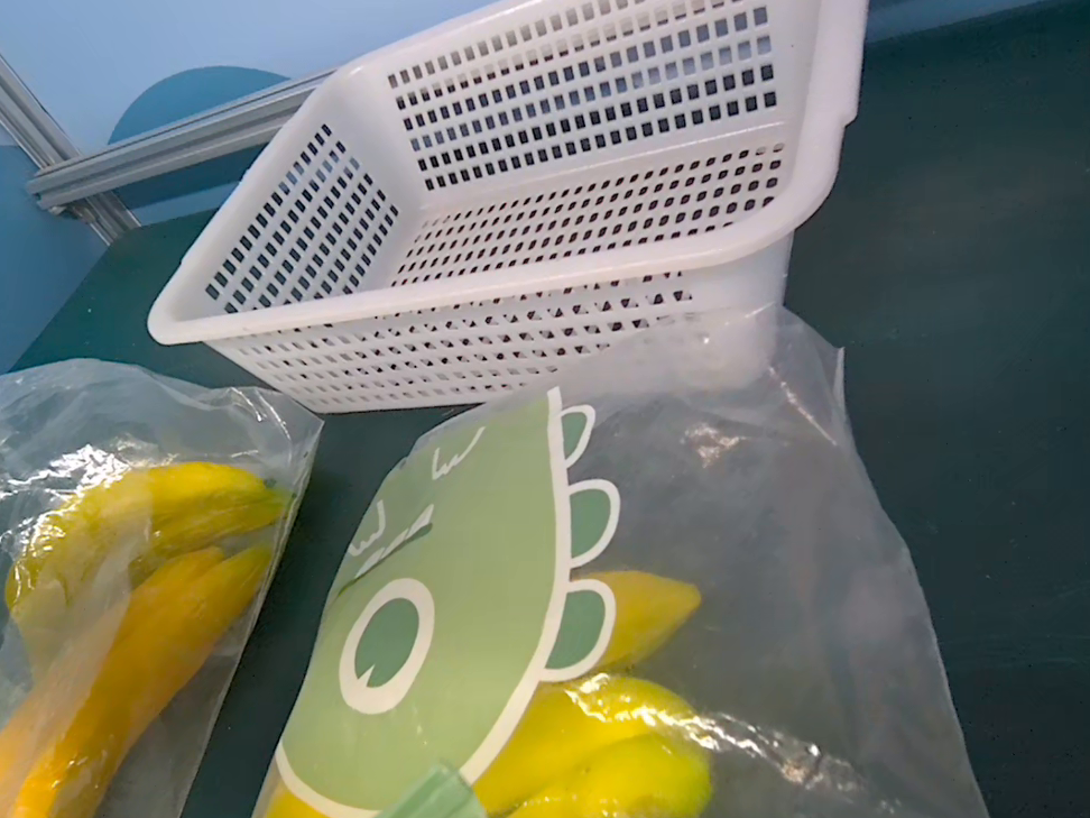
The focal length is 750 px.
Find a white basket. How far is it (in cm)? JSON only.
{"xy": [552, 182], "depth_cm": 52.3}
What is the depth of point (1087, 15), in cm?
39.9
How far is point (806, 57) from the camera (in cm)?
41.6
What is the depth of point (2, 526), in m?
0.412
